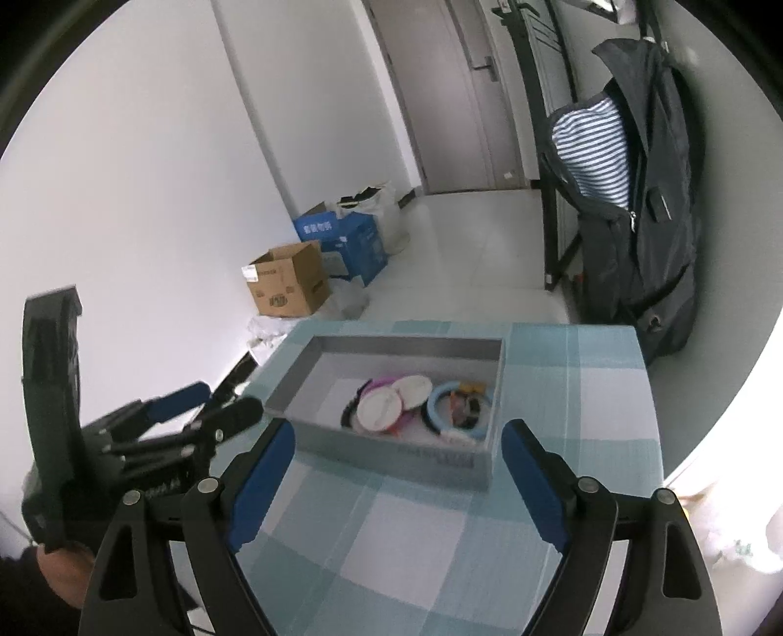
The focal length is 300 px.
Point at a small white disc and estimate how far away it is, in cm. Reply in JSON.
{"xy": [379, 409], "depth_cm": 24.3}
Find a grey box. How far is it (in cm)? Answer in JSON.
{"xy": [322, 380], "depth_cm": 29.7}
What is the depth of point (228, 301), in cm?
99.4
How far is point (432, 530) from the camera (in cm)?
17.7
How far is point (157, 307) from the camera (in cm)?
74.7
